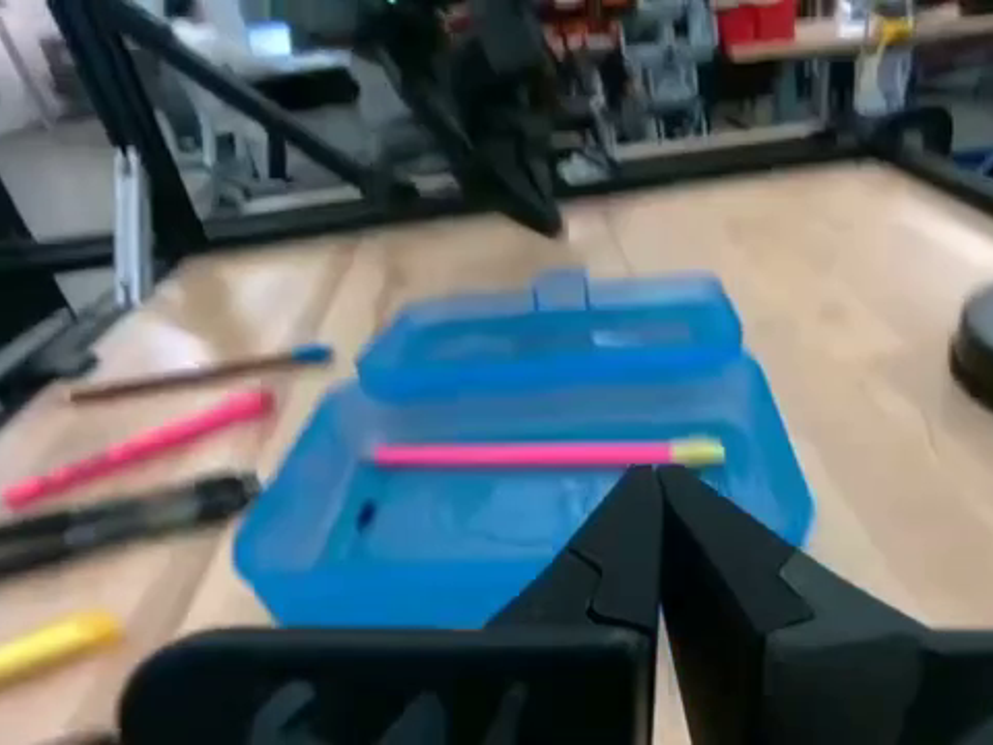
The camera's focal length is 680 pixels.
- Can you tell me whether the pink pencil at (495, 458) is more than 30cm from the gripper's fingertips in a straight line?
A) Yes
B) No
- B
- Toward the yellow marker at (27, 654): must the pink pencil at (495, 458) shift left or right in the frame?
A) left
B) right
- A
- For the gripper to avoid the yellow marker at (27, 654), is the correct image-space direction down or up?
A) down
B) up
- B
